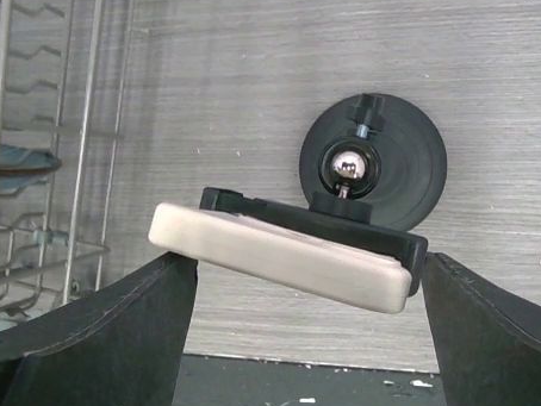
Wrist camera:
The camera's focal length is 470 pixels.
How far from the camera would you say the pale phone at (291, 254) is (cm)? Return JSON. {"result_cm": 12.5}
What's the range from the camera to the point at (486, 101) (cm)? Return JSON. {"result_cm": 33.5}
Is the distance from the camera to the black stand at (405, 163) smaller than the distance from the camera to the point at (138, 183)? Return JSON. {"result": true}
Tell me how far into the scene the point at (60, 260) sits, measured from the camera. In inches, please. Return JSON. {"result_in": 16.7}
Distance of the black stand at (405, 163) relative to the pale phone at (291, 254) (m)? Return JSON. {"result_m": 0.238}
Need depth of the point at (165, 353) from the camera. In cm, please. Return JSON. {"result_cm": 12.4}
